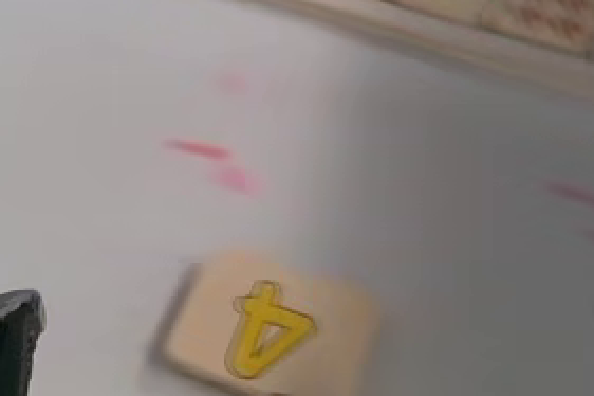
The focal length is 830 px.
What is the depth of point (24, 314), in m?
0.10
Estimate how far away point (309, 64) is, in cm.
20.6
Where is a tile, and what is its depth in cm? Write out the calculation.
Location: (269, 337)
Opposite edges: (183, 303), (363, 363)
Size in pixels = √((363 - 183)² + (363 - 303)²) = 190 px
True size ≈ 3.7 cm
Distance = focal length · true size / size in pixels = 830 · 3.7 / 190 = 16.2 cm
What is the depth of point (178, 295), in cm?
16.5
